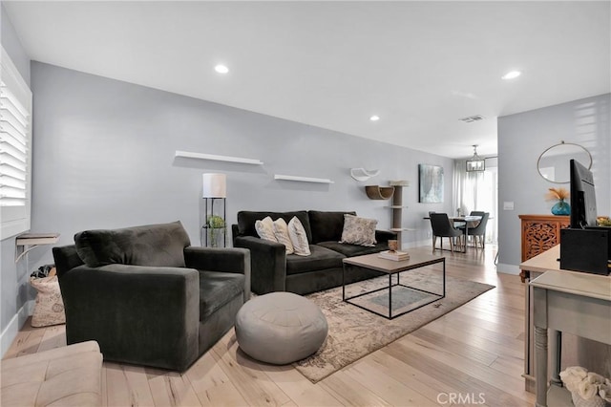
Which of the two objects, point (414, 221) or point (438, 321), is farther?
point (414, 221)

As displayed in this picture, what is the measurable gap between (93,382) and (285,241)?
97.3 inches

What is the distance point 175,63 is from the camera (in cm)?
273

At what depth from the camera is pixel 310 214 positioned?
429cm

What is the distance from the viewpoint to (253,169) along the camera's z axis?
4113mm

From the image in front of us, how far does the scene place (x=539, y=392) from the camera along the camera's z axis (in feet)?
3.96

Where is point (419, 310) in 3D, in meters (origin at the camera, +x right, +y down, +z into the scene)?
(1.11, 1.04, 2.73)

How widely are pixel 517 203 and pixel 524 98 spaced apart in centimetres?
156

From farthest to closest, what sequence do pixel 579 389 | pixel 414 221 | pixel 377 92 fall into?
pixel 414 221, pixel 377 92, pixel 579 389

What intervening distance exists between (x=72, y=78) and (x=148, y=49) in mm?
1037

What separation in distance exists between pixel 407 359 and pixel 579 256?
116cm

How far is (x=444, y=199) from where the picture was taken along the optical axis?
782cm

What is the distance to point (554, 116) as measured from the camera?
13.0 feet

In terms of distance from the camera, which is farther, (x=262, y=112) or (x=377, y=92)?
(x=262, y=112)

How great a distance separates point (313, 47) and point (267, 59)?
18.8 inches

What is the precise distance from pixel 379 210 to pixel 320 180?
187 centimetres

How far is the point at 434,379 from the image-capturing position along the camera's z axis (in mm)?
1684

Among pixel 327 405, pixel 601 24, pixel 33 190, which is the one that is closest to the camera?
pixel 327 405

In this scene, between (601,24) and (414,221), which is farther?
(414,221)

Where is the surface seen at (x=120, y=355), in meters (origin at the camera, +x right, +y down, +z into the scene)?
(-1.16, 0.96, 1.77)

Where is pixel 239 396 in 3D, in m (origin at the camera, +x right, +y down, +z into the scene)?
(-0.36, 1.05, 1.54)

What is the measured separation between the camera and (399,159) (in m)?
6.50

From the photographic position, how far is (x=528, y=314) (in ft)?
5.18
